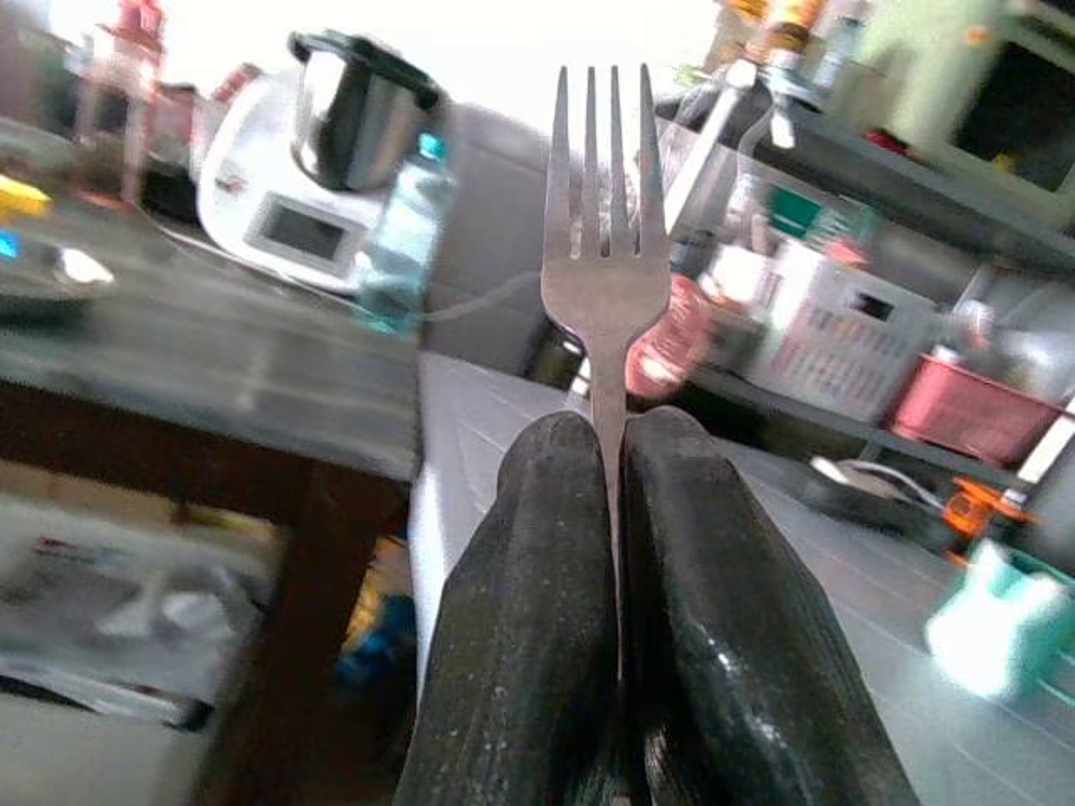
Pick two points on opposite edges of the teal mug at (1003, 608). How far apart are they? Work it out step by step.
Real span ≈ 10.5 cm
Endpoints: (997, 699), (1008, 548)
Span in pixels = sqrt((1008 - 997)^2 + (699 - 548)^2) = 151 px
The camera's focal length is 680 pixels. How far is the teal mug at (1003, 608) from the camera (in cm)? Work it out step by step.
Depth = focal length * real span / span in pixels = 680 * 10.5 / 151 = 47.3 cm
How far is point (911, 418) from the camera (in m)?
0.989
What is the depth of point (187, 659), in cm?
83.0
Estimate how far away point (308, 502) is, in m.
0.522
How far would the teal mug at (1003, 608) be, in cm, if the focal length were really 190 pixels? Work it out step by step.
Depth = focal length * real span / span in pixels = 190 * 10.5 / 151 = 13.2 cm
